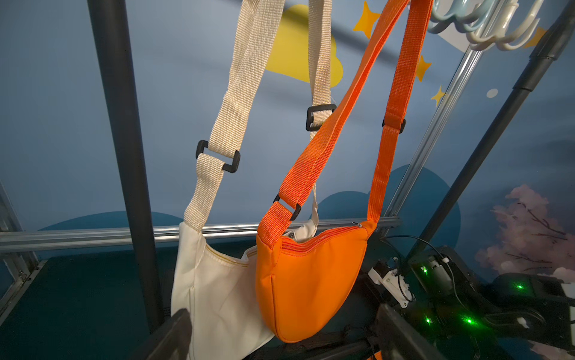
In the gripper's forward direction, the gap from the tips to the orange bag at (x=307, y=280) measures 8.9 cm.
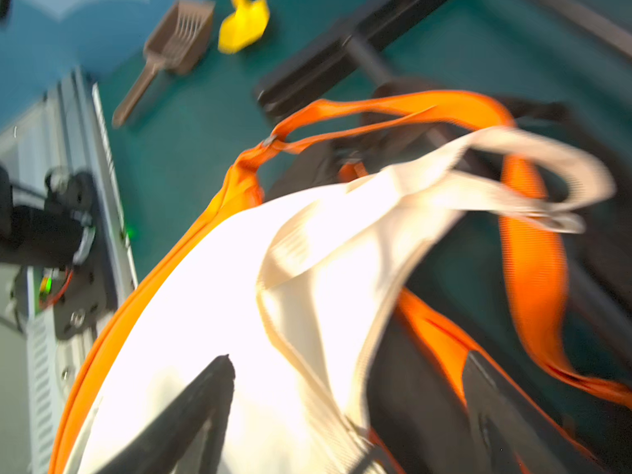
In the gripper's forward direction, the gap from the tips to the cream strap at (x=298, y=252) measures 8.5 cm.
